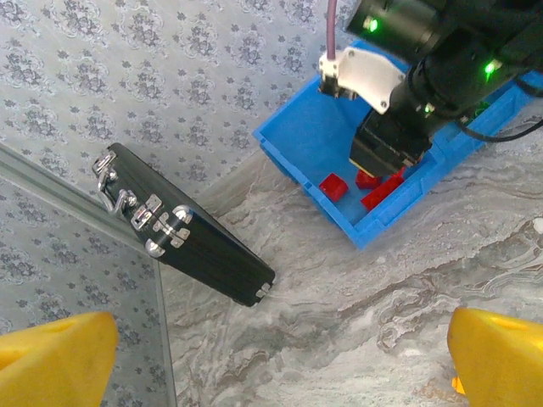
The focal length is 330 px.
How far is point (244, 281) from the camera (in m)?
0.443
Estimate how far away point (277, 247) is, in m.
0.534
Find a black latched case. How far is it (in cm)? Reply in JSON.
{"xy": [181, 236], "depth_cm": 35.4}
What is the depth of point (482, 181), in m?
0.420
